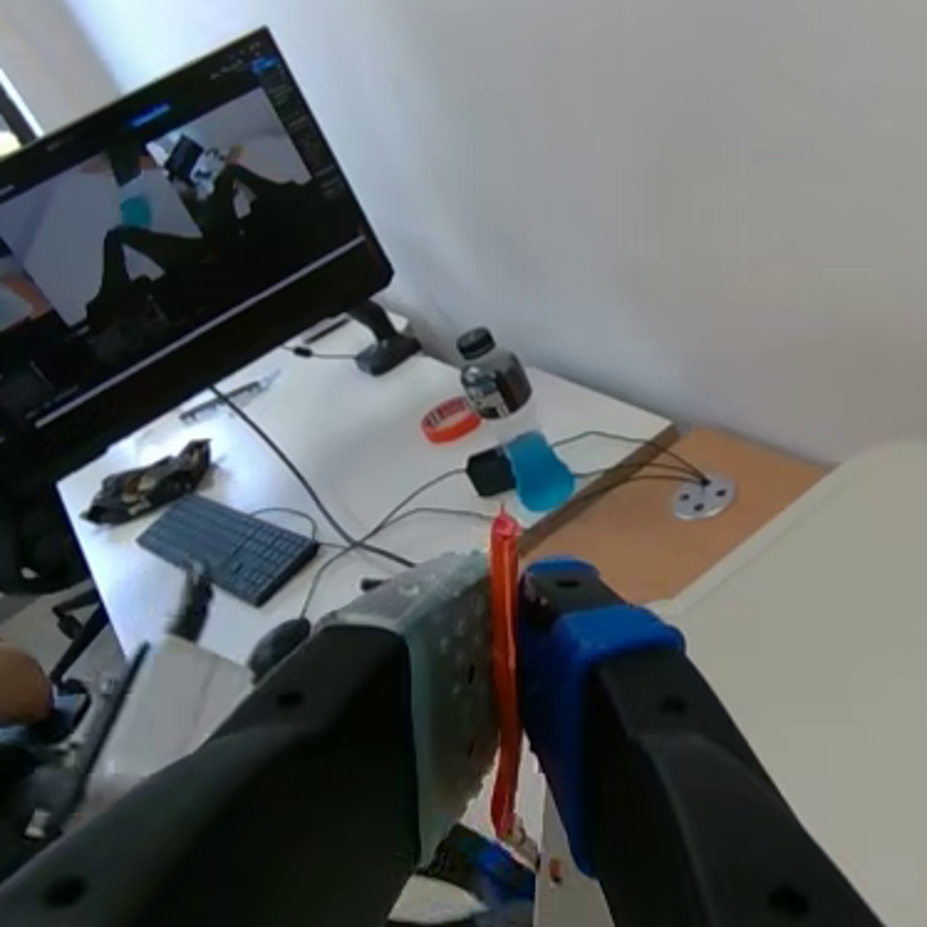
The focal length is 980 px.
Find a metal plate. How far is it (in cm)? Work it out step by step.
Position in the image: (697, 501)
Edges: (673, 509), (735, 486)
Size in the image = sqrt((735 - 673)^2 + (509 - 486)^2) = 66 px
Actual size ≈ 7.4 cm
Distance = focal length * actual size / size in the image = 980 * 7.4 / 66 = 109.9 cm
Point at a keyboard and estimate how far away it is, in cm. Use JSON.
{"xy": [251, 556], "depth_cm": 130.8}
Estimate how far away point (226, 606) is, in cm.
125.6
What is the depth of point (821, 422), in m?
1.003
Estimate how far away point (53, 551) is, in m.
2.510
